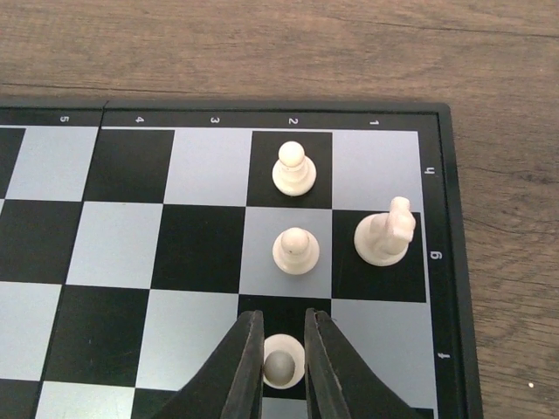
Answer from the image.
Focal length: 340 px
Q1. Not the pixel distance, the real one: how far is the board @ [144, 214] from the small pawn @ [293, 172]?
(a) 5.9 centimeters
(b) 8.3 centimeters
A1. a

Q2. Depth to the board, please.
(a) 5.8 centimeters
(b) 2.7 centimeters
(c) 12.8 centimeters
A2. c

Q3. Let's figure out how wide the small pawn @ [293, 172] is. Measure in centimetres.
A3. 1.5 centimeters

